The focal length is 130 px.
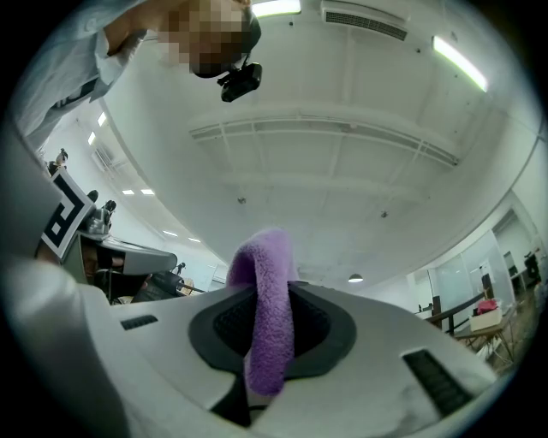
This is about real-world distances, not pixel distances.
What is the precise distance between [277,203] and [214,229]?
1.934 metres

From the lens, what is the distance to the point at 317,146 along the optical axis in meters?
2.150

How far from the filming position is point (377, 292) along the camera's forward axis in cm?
398.7

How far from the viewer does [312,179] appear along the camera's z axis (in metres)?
2.713

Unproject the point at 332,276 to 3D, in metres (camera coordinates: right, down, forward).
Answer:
(3.253, 3.461, 6.682)

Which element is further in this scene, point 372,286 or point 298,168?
point 372,286

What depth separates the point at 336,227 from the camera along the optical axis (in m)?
3.783

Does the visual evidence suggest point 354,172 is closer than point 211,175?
Yes

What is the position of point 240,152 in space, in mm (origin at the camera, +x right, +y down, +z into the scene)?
(-746, -1338, 2505)

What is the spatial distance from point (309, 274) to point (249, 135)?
7.311 meters

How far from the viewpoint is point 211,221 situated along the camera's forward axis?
327.4 centimetres

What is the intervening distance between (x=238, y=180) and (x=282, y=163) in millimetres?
1135

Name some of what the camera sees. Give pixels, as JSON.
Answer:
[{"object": "cloth", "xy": [271, 312]}]

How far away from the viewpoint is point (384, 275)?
3.637 metres

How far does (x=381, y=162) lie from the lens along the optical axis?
202.0 cm

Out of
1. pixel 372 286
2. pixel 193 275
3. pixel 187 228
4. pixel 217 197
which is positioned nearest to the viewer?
pixel 187 228

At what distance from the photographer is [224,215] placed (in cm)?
363.1

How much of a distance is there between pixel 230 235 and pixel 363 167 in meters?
4.119
